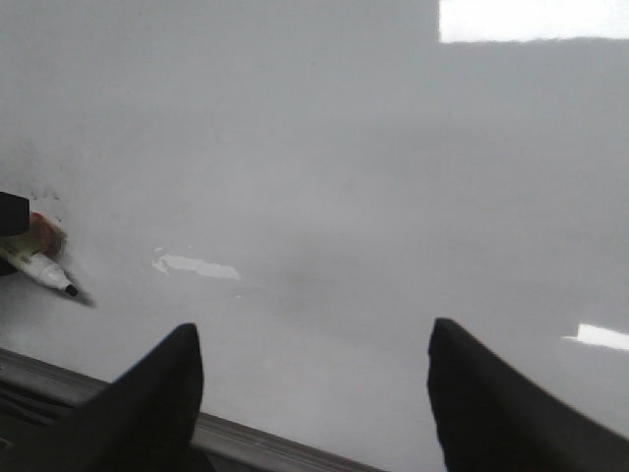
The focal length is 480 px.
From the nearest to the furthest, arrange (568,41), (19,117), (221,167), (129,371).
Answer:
1. (129,371)
2. (568,41)
3. (221,167)
4. (19,117)

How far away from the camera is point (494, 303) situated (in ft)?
0.773

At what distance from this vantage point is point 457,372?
0.096 meters

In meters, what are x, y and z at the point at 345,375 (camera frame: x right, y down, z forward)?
(0.015, 0.080, 0.259)

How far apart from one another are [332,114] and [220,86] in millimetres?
74

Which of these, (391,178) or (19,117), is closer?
(391,178)

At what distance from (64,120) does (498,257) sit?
28.9cm

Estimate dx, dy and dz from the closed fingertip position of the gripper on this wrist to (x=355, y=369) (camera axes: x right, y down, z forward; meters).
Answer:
(0.019, 0.045, 0.140)

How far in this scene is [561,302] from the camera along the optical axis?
0.226 meters

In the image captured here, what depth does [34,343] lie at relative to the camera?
0.331m

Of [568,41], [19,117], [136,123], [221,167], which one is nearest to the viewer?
[568,41]

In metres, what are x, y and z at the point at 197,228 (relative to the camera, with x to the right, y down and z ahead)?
(-0.074, 0.002, 0.292)

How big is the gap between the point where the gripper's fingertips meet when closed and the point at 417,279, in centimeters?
14.0

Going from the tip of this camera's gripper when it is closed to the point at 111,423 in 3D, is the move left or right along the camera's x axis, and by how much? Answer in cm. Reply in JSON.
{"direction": "left", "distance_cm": 3.2}

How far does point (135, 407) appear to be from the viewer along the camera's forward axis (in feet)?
0.252

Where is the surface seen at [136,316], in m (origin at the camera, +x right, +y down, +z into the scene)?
(-0.115, 0.057, 0.305)

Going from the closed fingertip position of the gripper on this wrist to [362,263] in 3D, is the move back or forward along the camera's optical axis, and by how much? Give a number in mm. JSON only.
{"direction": "forward", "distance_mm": 140}

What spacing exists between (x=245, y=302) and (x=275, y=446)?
0.081 metres

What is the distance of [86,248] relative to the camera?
31.9cm

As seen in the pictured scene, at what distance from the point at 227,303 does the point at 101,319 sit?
92 millimetres

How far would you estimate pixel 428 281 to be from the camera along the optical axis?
9.69 inches

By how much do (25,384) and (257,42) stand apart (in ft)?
0.886

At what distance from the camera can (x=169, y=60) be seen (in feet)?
0.988

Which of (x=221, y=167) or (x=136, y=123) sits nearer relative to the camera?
(x=221, y=167)

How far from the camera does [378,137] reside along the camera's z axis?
0.840 feet

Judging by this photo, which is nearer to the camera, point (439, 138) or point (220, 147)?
point (439, 138)

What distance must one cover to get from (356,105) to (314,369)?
0.477 ft
